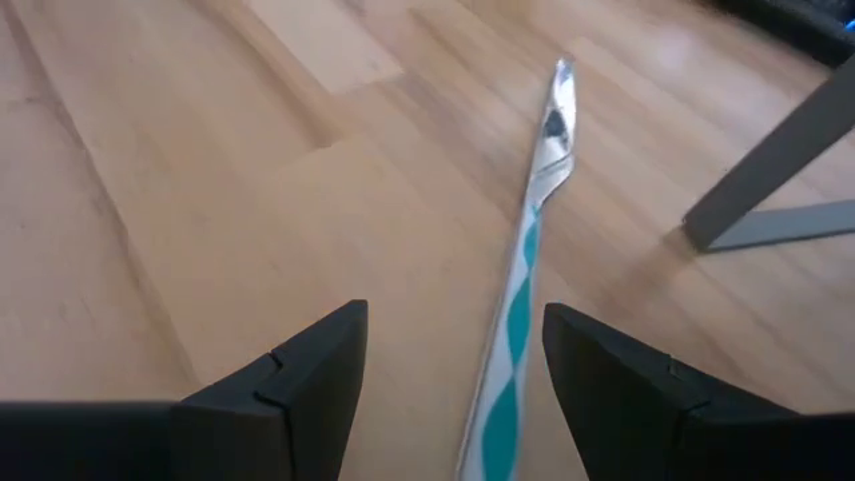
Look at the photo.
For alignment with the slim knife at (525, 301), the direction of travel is right.
